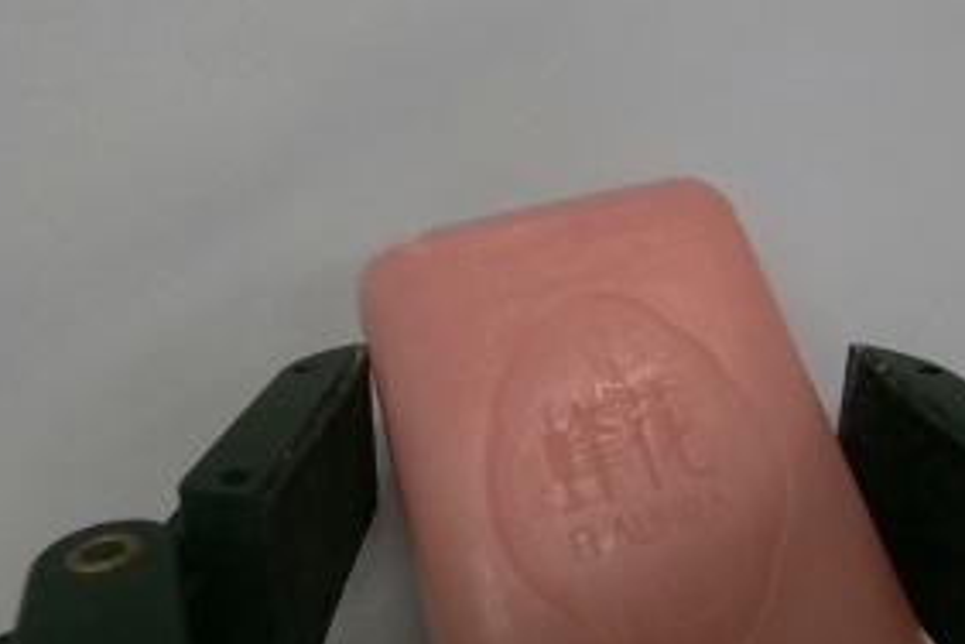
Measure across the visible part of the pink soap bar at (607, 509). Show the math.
Real size ≈ 5.0 cm
Opposite edges: (415, 551), (840, 460)
Size in pixels = √((840 - 415)² + (551 - 460)²) = 435 px
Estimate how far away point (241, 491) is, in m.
0.06
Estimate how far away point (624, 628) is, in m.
0.08
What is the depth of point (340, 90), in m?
0.14
